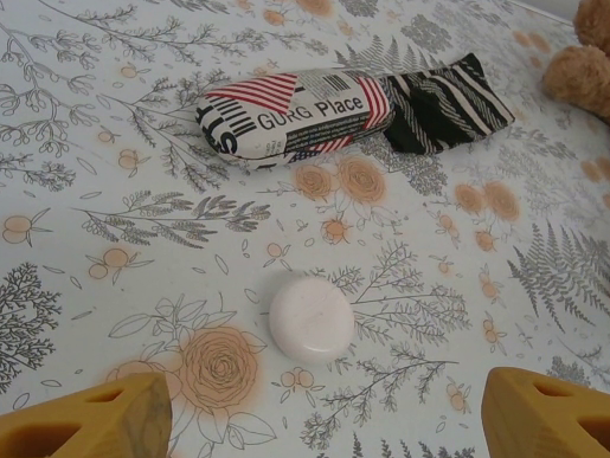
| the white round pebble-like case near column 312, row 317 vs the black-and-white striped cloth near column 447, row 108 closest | The white round pebble-like case |
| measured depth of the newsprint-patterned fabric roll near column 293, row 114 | 30 cm |
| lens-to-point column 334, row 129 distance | 32 cm |
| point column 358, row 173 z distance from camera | 35 cm |
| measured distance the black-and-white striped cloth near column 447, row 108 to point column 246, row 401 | 31 cm |
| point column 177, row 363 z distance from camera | 23 cm |
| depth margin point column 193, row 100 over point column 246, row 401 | 7 cm |
